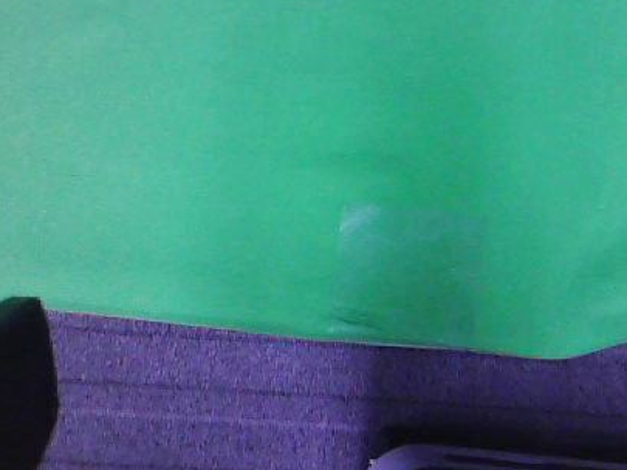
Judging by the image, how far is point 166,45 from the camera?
32.1cm

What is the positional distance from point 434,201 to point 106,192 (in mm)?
135

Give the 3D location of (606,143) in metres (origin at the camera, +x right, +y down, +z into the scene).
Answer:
(0.125, -0.039, 0.319)

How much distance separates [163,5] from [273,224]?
0.104 metres

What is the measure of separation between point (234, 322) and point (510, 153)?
0.440ft

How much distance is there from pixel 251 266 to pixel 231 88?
0.075 meters

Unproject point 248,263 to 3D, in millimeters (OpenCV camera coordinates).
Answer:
(-26, 11, 318)

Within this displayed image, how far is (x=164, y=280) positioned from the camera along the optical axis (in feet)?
1.043

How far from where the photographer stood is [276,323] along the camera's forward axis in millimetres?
318

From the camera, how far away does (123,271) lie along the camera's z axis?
318mm

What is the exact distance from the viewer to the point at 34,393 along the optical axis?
0.392 ft

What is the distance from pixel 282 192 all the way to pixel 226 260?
36 millimetres

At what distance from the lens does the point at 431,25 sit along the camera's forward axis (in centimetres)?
32.0

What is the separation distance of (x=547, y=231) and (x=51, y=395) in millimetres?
238

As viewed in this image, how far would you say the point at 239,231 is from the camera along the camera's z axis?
1.043ft

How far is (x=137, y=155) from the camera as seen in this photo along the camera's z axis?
31.9 centimetres

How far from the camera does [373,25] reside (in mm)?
320

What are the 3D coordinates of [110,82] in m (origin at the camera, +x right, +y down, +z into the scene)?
(-0.084, -0.064, 0.320)
